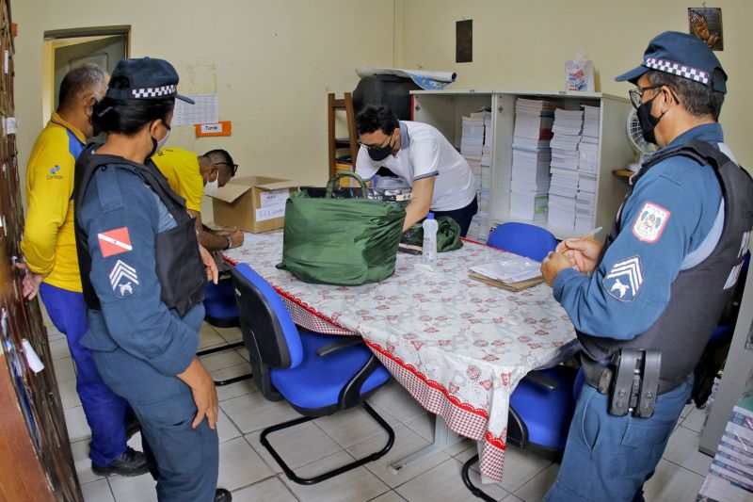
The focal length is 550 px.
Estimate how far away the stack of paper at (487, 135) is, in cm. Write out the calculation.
Edge pixels: (488, 111), (486, 166)
Actual size ~ 36.6 cm
Apparent size = sqrt((488 - 486)**2 + (166 - 111)**2) = 55 px
Distance from the camera = focal length * actual size / apparent size = 550 * 36.6 / 55 = 366.0 cm
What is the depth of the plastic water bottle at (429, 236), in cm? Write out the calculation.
Edge pixels: (430, 212), (429, 267)
Actual size ~ 23.4 cm
Apparent size = sqrt((430 - 429)**2 + (267 - 212)**2) = 55 px
Distance from the camera = focal length * actual size / apparent size = 550 * 23.4 / 55 = 234.0 cm
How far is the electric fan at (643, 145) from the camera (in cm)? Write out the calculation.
Edge pixels: (634, 107), (636, 172)
Actual size ~ 36.4 cm
Apparent size = sqrt((636 - 634)**2 + (172 - 107)**2) = 65 px
Distance from the camera = focal length * actual size / apparent size = 550 * 36.4 / 65 = 308.0 cm
